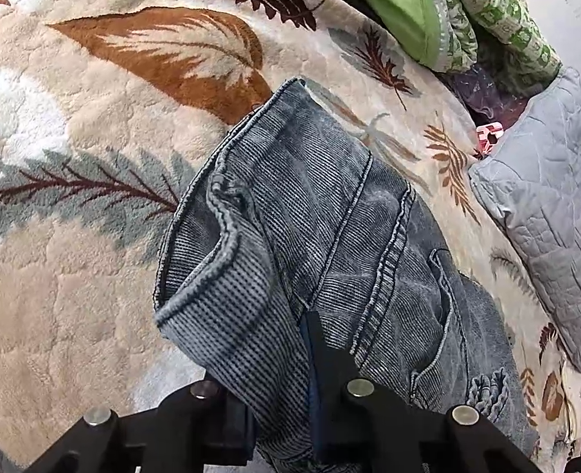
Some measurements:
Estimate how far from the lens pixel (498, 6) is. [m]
0.396m
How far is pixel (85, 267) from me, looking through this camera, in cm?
12.5cm
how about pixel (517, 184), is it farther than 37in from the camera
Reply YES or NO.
NO
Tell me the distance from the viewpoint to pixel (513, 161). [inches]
18.2in
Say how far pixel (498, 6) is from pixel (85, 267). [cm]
63.9cm
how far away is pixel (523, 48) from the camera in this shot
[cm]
44.5cm
